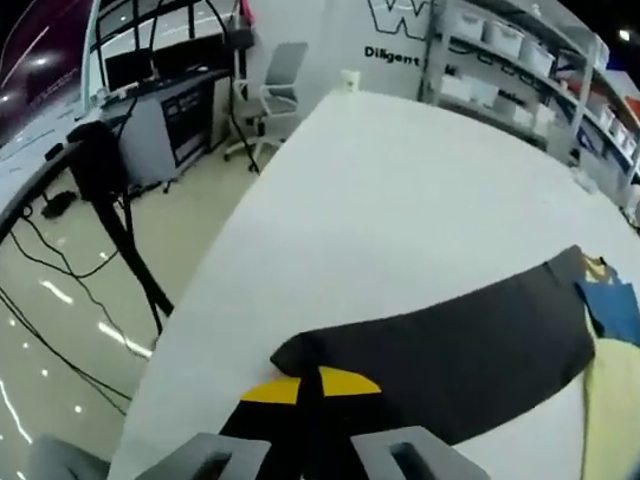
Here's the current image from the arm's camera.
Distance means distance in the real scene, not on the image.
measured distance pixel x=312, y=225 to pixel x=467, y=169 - 0.317 meters
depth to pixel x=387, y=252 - 0.216 meters
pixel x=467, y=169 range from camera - 0.371 meters
